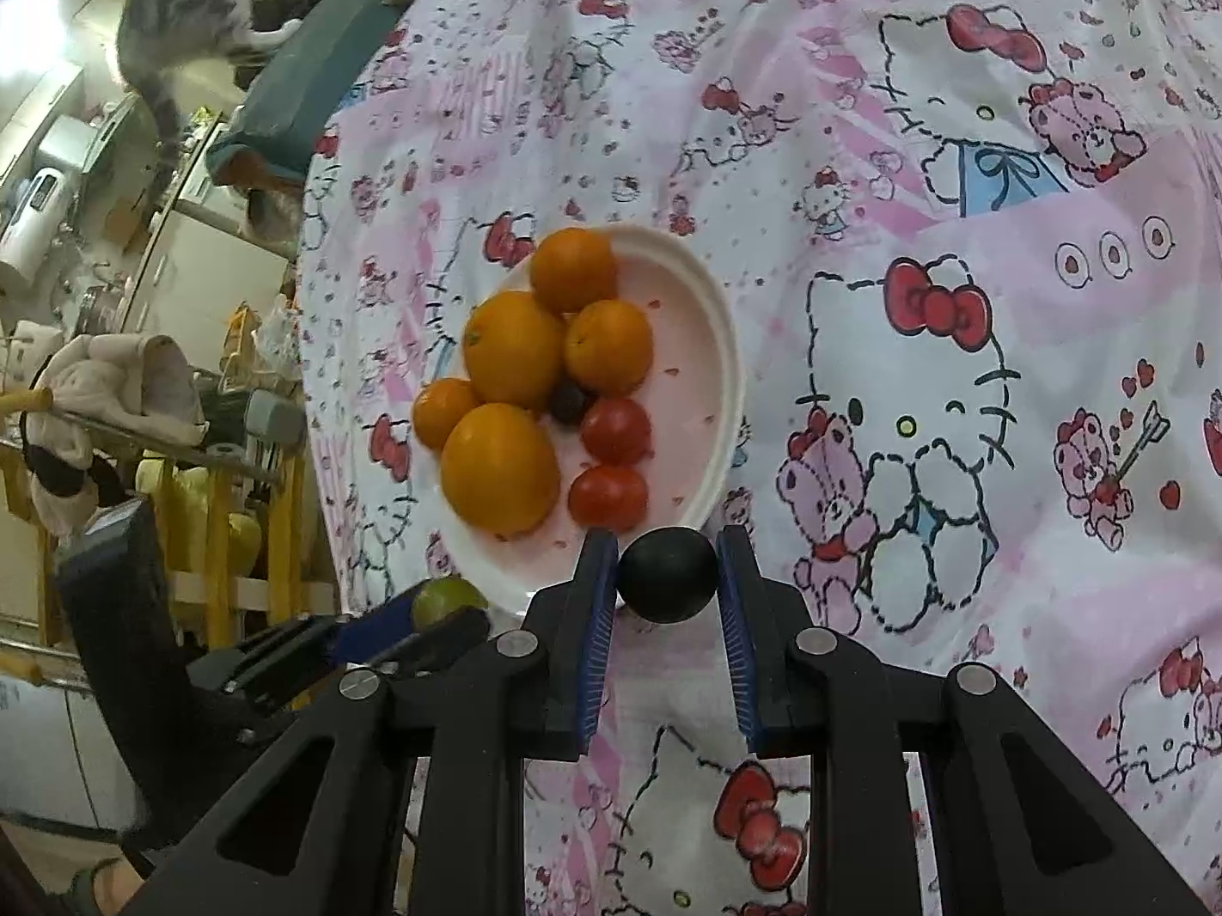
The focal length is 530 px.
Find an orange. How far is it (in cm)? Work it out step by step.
Pixel: (498, 467)
Opposite edges: (460, 422), (540, 522)
Apparent size = sqrt((540 - 460)**2 + (522 - 422)**2) = 128 px
Physical size ~ 6.2 cm
Distance from the camera = focal length * physical size / apparent size = 530 * 6.2 / 128 = 25.7 cm
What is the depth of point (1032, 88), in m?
0.165
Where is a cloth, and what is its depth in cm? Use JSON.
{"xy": [1010, 134], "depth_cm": 17.2}
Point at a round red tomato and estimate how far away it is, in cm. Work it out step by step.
Pixel: (603, 495)
Opposite edges: (568, 494), (647, 502)
Apparent size = sqrt((647 - 568)**2 + (502 - 494)**2) = 79 px
Physical size ~ 3.5 cm
Distance from the camera = focal length * physical size / apparent size = 530 * 3.5 / 79 = 23.5 cm
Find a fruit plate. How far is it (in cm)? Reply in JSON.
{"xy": [689, 393], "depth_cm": 23.8}
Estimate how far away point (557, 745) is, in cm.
6.6
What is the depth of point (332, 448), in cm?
41.8
